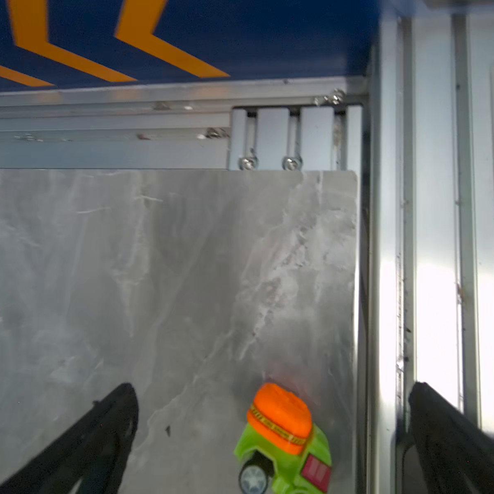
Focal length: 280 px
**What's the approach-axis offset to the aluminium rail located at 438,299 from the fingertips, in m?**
approximately 0.054 m

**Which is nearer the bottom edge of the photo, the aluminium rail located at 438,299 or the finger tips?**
the finger tips

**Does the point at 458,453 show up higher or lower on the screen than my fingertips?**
lower

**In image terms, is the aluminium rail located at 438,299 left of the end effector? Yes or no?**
no

